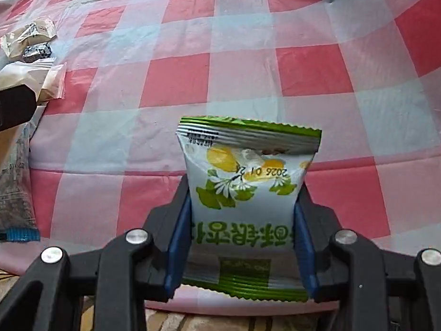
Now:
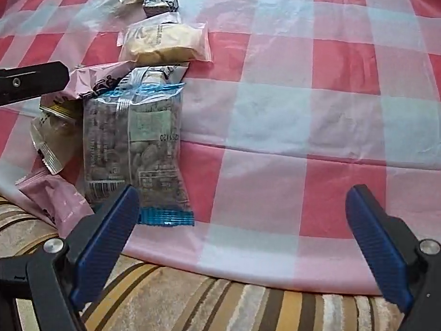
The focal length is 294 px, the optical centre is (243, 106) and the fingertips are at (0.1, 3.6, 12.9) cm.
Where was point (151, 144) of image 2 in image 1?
[4, 172]
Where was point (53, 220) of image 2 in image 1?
out of view
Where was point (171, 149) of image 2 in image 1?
[17, 175]
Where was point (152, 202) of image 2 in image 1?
[10, 222]
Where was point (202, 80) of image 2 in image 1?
[54, 115]
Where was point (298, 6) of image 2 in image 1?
[145, 32]
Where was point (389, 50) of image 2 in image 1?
[227, 55]
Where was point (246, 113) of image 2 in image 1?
[82, 140]
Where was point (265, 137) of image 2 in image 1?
[93, 159]
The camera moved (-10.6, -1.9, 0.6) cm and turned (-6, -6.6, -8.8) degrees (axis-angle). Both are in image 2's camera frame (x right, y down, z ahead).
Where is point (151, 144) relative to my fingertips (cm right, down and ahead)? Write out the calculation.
In image 1: (4, 172)
Lens distortion: too large to triangulate
Depth ≈ 18.1 cm
Right of the camera ≈ -5.9 cm
Down from the camera ≈ 2.4 cm
From the fingertips = (right, down, depth) − fingertips = (-5.9, 2.4, 18.1) − (0.1, 3.6, 12.9) = (-6.0, -1.2, 5.2) cm
Between the fingers? no
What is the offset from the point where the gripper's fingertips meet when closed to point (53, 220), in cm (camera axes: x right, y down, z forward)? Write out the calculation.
In image 1: out of view, so can't triangulate
Depth ≈ 16.7 cm
Right of the camera ≈ -13.7 cm
Down from the camera ≈ 8.2 cm
From the fingertips = (right, down, depth) − fingertips = (-13.7, 8.2, 16.7) − (0.1, 3.6, 12.9) = (-13.8, 4.6, 3.8) cm
Between the fingers? no
